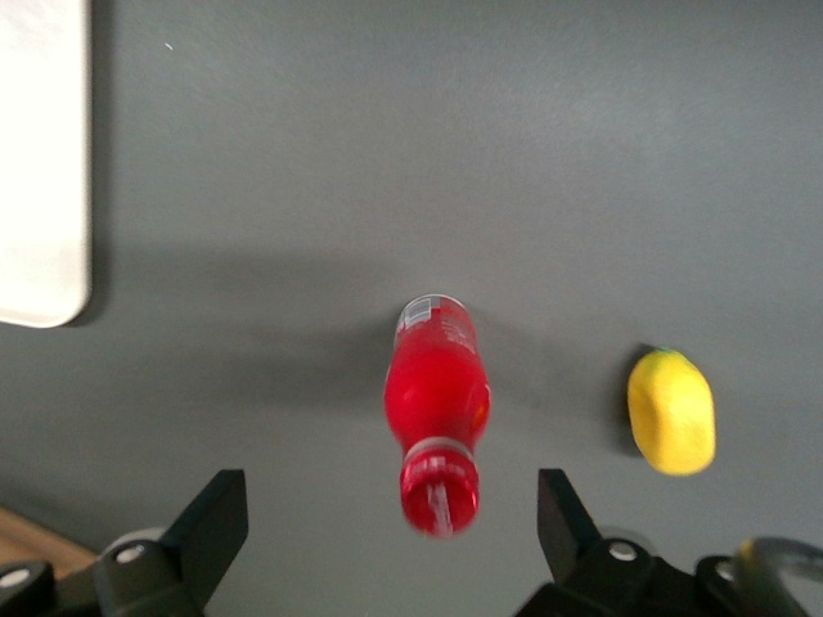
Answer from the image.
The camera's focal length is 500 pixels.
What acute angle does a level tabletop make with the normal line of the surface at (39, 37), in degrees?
89°
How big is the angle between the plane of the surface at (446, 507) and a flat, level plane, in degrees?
10°
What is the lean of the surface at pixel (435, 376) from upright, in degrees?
21°
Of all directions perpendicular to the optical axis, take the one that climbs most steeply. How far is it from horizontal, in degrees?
15°
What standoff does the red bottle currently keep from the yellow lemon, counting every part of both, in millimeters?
119 millimeters
